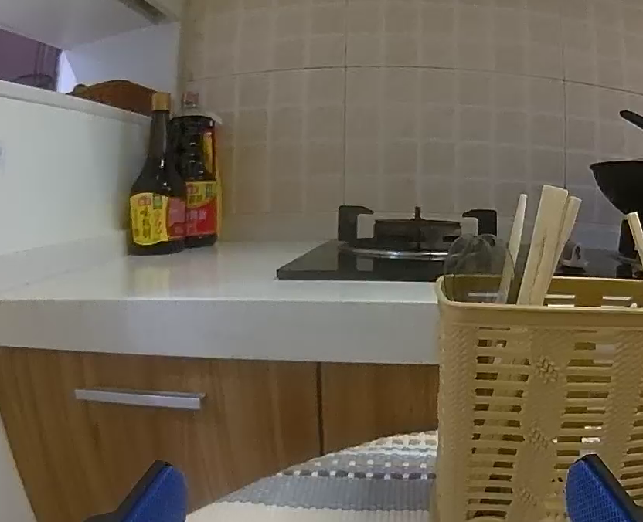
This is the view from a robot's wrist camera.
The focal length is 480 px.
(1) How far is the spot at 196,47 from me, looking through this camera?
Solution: about 37.6 inches
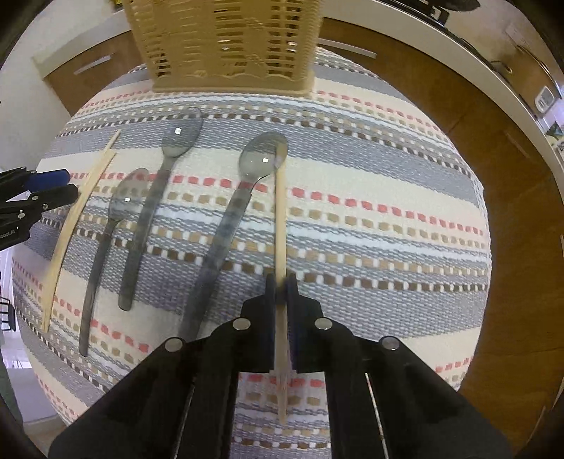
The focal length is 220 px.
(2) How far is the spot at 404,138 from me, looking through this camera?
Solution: about 7.0 inches
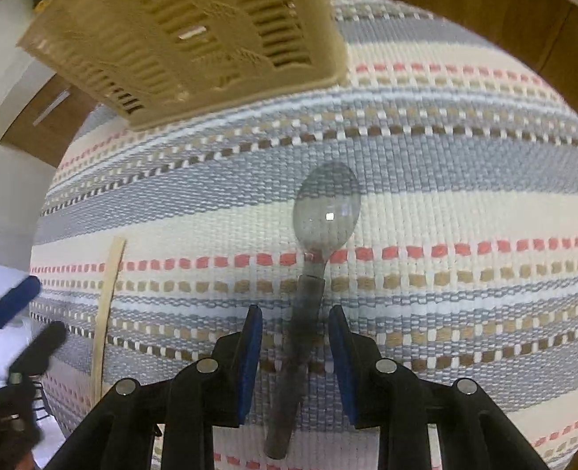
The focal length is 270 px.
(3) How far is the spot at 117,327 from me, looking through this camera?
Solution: about 6.5 inches
